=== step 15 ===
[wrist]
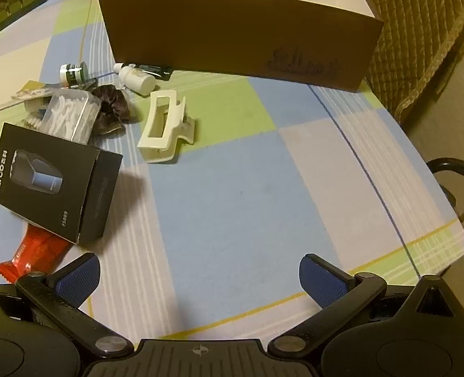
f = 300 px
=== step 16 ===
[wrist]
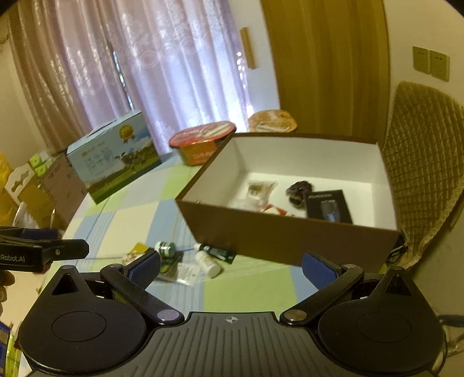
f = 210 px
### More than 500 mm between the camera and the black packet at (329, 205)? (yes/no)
No.

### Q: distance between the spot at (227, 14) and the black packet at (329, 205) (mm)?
About 1377 mm.

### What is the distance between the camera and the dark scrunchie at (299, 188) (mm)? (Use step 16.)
About 422 mm.

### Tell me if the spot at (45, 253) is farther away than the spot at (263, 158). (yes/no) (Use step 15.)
No.

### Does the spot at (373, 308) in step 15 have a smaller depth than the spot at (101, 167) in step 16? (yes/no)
Yes.

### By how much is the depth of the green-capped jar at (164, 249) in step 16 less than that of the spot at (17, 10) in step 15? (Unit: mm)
82 mm.

